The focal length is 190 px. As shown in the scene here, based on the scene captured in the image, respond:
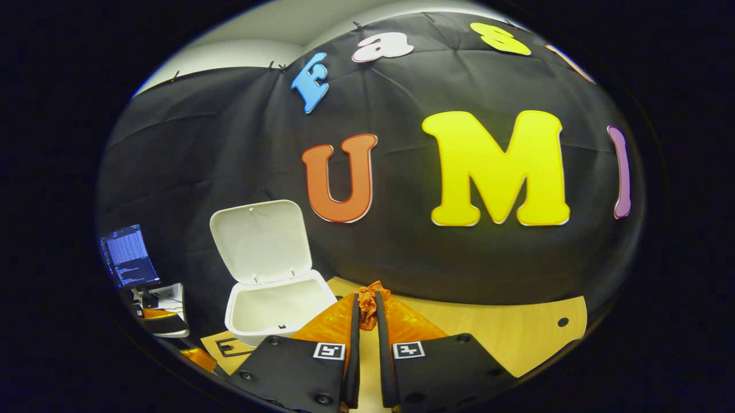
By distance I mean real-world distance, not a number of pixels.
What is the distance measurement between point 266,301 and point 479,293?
0.593 metres

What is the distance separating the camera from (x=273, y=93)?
30.37 inches

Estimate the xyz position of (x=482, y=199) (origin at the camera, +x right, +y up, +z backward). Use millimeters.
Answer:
(264, 33, -372)

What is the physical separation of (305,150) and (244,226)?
0.479 metres

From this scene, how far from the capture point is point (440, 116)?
15.08 inches

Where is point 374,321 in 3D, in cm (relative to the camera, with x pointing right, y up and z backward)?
(0.3, -8.6, -10.6)

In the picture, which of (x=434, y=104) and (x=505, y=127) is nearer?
(x=505, y=127)

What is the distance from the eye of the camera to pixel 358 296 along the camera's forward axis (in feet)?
0.407

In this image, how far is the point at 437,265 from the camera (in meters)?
0.473

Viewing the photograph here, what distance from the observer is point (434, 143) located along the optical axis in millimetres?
408

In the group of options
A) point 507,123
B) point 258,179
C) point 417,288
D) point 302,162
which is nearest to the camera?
point 507,123

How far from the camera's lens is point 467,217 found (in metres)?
0.401

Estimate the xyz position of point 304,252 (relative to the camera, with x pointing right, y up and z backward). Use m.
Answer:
(-0.149, -0.104, -0.392)

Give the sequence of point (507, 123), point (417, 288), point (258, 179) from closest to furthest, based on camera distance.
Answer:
point (507, 123)
point (417, 288)
point (258, 179)

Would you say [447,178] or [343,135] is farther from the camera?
[343,135]

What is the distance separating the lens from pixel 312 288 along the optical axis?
39.5cm

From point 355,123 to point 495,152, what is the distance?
1.386 feet

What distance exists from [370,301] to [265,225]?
0.984 ft

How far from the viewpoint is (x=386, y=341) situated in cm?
6.7

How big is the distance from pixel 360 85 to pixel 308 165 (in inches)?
15.58

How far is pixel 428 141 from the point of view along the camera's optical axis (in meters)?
0.417

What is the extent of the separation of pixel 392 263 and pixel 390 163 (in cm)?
33.4
